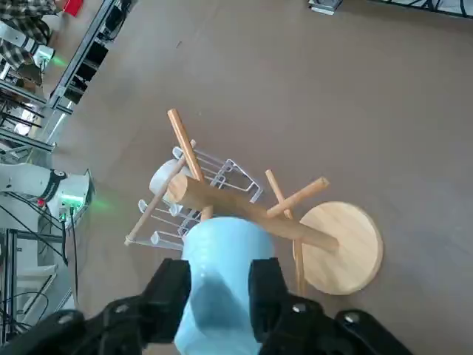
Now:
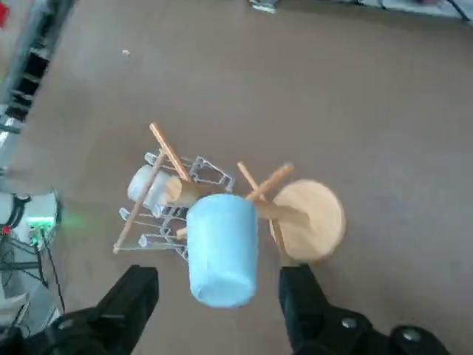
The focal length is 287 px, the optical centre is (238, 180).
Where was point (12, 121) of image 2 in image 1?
[69, 103]
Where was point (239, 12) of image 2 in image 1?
[295, 13]
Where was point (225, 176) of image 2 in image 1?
[253, 183]
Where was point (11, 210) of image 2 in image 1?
[47, 184]
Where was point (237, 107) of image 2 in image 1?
[277, 112]
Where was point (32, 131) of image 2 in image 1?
[82, 114]
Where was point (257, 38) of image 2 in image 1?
[310, 41]
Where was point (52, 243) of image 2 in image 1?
[78, 223]
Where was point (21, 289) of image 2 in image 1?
[52, 260]
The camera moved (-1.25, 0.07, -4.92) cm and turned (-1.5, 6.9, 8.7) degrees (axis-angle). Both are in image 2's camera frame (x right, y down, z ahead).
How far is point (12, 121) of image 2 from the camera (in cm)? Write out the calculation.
Match in image 1: (69, 103)
Lens distortion: small
Corrected for the turn = (69, 103) rotated by (1.5, -6.9, -8.7) degrees = (6, 120)
Disparity in x = 6 - 12 = -6 px, too small to triangulate
Depth: about 250.4 cm
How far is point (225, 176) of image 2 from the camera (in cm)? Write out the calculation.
Match in image 1: (253, 183)
Lens distortion: small
Corrected for the turn = (253, 183) rotated by (1.5, -6.9, -8.7) degrees = (218, 176)
Disparity in x = 218 - 225 = -7 px, too small to triangulate
Depth: about 67.6 cm
